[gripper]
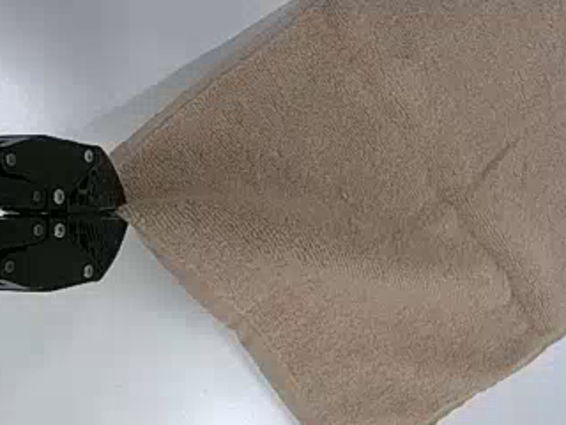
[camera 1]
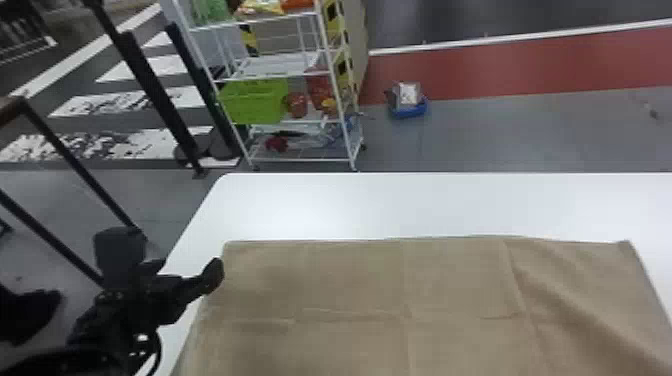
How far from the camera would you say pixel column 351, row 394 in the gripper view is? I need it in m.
0.307 meters
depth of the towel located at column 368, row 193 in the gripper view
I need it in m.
0.290 meters
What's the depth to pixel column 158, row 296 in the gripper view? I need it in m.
0.243 meters
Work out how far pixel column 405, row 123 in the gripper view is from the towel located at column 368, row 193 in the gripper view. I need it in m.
0.058 meters
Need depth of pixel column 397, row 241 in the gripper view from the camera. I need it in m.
0.299 meters
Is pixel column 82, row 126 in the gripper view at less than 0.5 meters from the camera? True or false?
true
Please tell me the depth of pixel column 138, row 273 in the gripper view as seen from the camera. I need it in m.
0.238 meters
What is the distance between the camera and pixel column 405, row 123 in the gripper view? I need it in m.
0.287 meters
